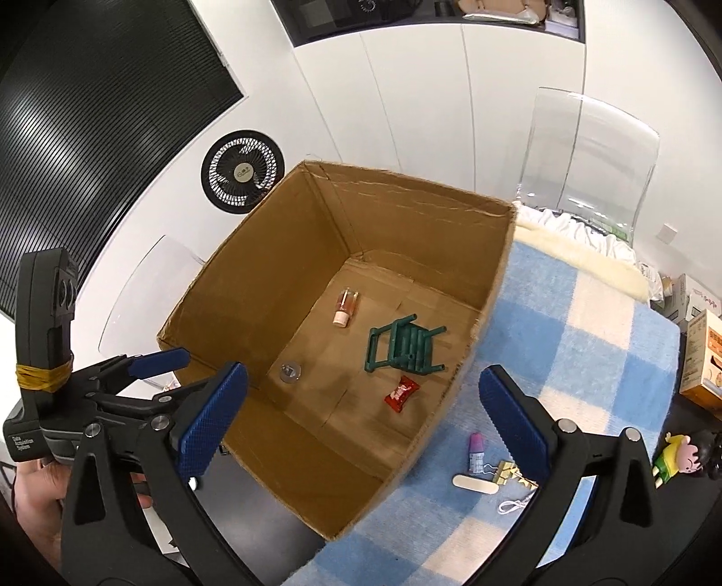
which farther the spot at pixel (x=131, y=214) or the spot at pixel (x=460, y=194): The spot at pixel (x=131, y=214)
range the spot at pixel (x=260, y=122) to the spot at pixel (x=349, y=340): 1202 mm
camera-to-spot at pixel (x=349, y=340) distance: 414 mm
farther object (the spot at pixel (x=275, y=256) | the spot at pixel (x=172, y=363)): The spot at pixel (x=275, y=256)
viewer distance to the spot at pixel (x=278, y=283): 383 mm
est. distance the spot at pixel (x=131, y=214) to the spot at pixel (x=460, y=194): 1177 mm
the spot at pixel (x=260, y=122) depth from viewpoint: 1108 mm
